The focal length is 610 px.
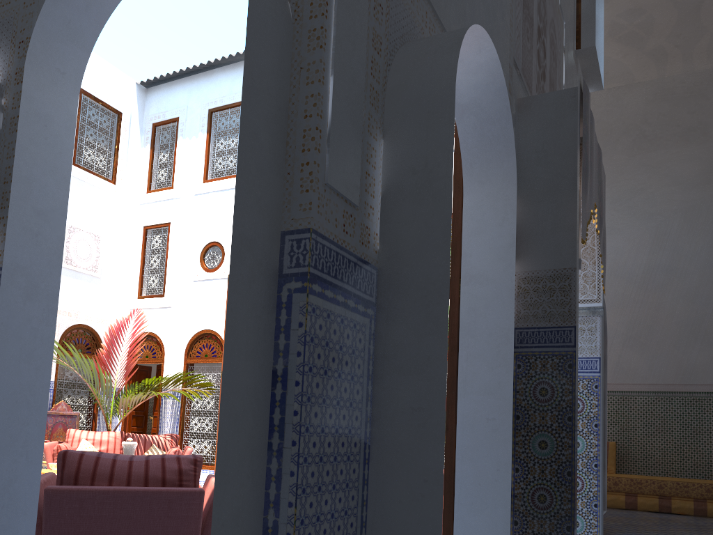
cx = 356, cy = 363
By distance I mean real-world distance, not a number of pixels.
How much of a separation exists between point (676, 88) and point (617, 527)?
550 centimetres

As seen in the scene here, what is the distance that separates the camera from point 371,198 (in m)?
1.43

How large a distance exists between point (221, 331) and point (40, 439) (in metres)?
5.83

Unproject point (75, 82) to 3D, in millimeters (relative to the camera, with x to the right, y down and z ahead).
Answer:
(-712, -712, 1545)

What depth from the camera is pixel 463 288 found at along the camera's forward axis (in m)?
2.04

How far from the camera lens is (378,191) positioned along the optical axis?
1.46 meters

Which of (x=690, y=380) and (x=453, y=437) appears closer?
(x=453, y=437)

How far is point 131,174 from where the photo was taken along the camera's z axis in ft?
26.4

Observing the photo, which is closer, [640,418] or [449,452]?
[449,452]

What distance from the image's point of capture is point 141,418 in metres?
7.94

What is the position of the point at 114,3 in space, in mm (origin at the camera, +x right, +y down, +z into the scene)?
(-604, -898, 1522)

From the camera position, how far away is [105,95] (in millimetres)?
7661

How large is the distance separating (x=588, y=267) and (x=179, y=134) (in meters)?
6.10

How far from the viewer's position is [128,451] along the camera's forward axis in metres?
4.32

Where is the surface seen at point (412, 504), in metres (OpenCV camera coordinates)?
(0.12, 0.31, 1.35)

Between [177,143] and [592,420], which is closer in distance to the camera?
[592,420]

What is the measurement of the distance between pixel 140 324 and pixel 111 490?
4875mm

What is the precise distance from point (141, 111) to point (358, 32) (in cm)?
789

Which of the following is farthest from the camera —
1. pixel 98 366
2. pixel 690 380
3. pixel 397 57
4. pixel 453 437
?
pixel 690 380

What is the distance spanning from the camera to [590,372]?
3.61 metres

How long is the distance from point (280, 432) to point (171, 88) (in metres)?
8.19

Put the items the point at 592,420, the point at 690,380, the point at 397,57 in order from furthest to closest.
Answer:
the point at 690,380 → the point at 592,420 → the point at 397,57

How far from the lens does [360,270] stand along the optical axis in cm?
137
